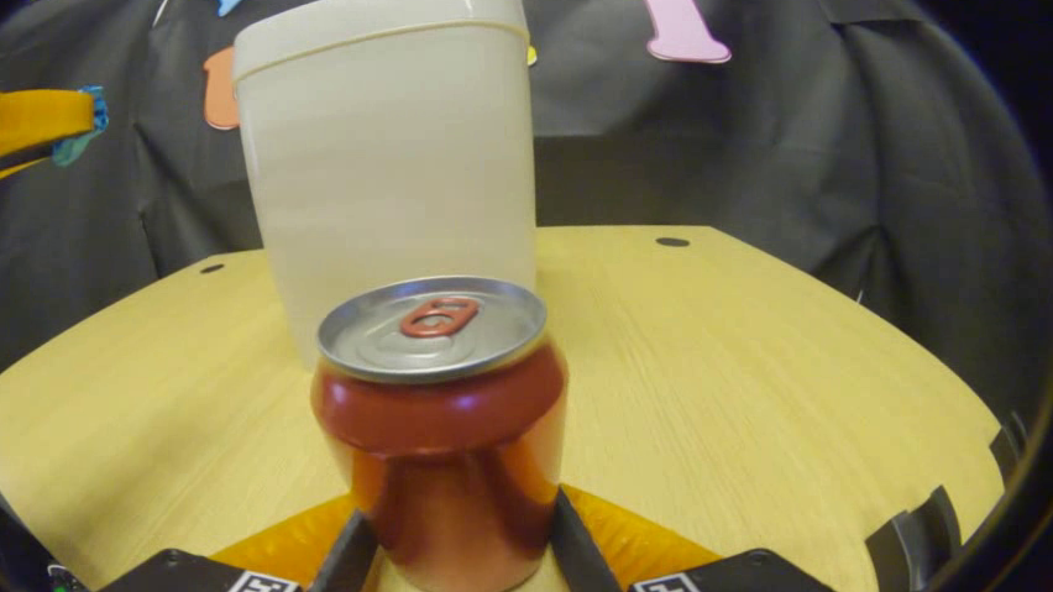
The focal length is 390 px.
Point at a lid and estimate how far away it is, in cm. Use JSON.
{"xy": [440, 328], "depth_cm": 8.9}
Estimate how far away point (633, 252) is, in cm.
49.6
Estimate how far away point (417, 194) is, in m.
0.213
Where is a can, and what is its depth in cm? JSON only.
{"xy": [440, 383], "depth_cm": 7.7}
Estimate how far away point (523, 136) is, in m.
0.210
